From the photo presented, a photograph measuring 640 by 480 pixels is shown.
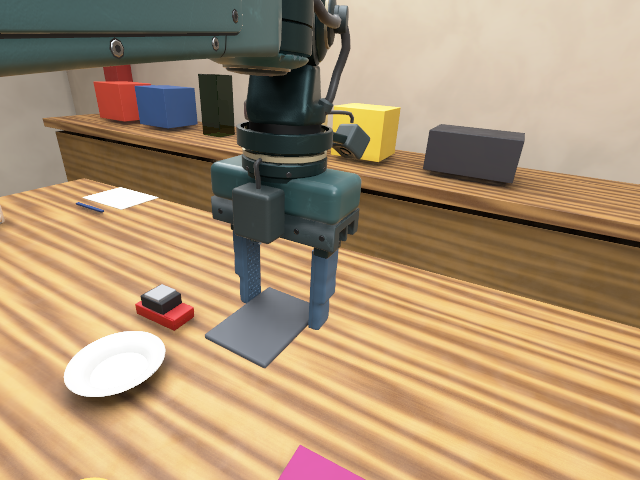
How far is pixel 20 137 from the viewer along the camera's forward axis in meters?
3.113

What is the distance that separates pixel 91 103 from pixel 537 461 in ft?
13.051

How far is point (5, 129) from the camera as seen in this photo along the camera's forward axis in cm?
300.8

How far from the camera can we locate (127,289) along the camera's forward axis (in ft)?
2.783

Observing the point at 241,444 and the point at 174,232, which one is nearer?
the point at 241,444

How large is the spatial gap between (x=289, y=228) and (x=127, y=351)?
0.553m

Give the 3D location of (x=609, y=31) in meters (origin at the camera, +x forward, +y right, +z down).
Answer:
(1.566, 1.245, -0.897)

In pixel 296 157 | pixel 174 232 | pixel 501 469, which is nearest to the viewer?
pixel 296 157

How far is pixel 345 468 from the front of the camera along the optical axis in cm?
49.4

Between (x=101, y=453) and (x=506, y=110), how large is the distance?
2.062 metres

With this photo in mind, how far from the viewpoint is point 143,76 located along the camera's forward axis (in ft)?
9.492

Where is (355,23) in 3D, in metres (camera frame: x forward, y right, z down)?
(2.025, 0.197, -1.204)

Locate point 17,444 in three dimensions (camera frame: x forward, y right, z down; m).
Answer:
(0.501, -0.416, 0.281)

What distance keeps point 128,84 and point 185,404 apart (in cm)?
208.7

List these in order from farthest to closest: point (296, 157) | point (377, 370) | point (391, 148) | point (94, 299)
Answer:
point (391, 148), point (94, 299), point (377, 370), point (296, 157)

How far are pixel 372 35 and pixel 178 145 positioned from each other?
120.7 cm

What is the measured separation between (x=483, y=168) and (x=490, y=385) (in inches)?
35.49

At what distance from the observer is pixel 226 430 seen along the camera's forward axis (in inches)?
21.10

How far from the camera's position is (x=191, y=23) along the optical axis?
10.4 centimetres

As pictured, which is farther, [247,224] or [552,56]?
[552,56]

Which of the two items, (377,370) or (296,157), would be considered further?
(377,370)

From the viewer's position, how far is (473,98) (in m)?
1.892

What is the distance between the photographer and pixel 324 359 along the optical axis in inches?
26.62
